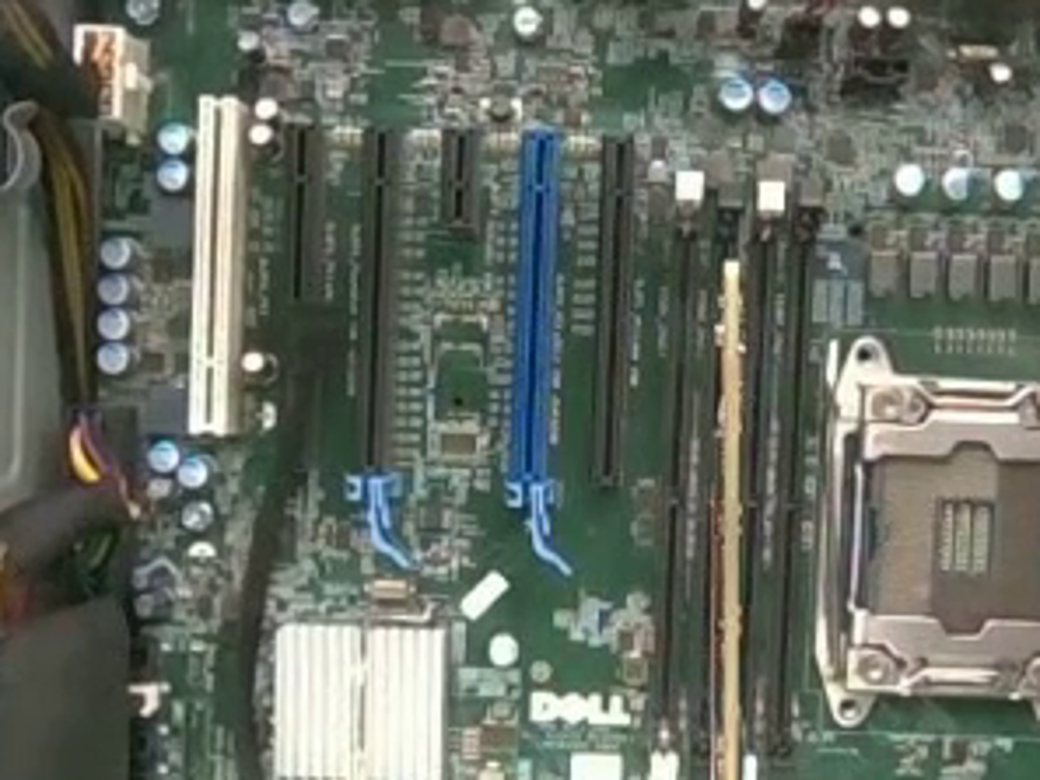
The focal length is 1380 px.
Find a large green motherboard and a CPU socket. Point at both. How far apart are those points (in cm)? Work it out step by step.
Large green motherboard: at (484, 211), depth ~ 36.0 cm
CPU socket: at (961, 543), depth ~ 36.3 cm
Difference in the image plane ~ 15.2 cm
Depth difference = 36.3 - 36.0 = 0.3 cm
Total distance = sqrt(difference in the image plane**2 + depth difference**2) = sqrt(15.2**2 + 0.3**2) = 15.2 cm
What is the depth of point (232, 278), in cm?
35.2
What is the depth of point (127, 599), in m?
0.358
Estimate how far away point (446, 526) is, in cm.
36.5
